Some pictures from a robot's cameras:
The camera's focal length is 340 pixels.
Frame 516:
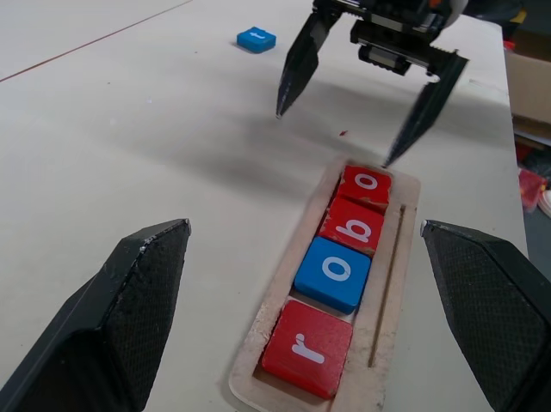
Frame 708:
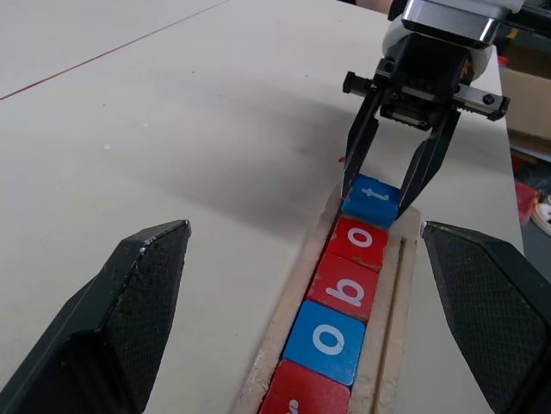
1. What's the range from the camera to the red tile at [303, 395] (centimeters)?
about 13.4 centimetres
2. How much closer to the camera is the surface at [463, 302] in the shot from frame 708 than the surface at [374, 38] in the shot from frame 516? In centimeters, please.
13.5 centimetres
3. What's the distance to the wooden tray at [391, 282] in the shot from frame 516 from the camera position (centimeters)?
about 17.2 centimetres
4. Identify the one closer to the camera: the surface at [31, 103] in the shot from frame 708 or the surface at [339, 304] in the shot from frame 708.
the surface at [339, 304] in the shot from frame 708
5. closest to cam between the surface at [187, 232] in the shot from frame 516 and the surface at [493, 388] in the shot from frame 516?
the surface at [493, 388] in the shot from frame 516
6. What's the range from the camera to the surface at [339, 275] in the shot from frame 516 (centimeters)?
about 16.7 centimetres
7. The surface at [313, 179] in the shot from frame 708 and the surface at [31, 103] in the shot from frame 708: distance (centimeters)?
about 21.8 centimetres
